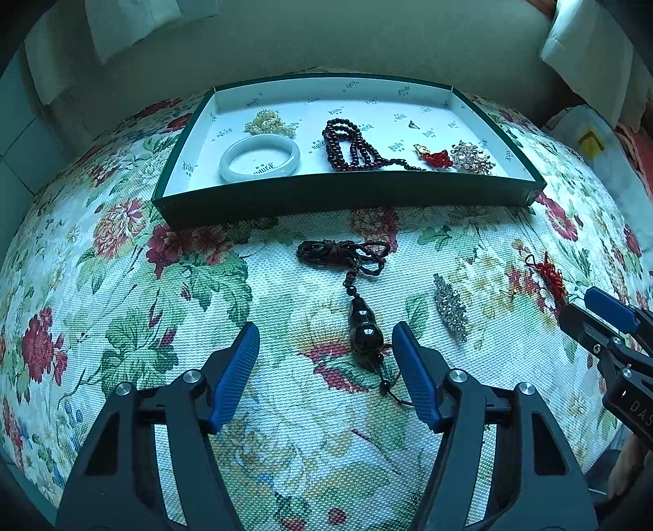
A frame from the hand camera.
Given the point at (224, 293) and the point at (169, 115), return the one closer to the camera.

Of the point at (224, 293) and the point at (169, 115), the lower depth value goes to the point at (224, 293).

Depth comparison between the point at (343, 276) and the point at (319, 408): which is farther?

In this photo, of the point at (343, 276) and the point at (319, 408), the more distant one is the point at (343, 276).

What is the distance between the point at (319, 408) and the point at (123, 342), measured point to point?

Straight-line distance, the point at (319, 408) to the point at (123, 342): 5.2 in.

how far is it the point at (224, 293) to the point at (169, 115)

distance from the point at (224, 293) to the point at (169, 115) is roughly 15.1 in

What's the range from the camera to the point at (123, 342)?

The point at (123, 342) is at a depth of 4.7 in.

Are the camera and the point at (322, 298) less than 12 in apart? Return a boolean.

True

